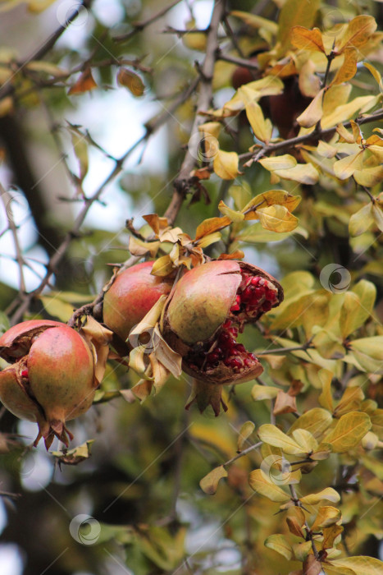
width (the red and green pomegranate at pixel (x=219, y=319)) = 7.7 cm
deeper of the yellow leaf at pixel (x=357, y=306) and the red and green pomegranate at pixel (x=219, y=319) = the yellow leaf
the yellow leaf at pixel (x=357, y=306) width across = 2.2 cm
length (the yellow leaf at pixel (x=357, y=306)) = 4.4 cm
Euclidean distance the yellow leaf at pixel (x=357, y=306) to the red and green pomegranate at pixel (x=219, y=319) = 15.8 cm
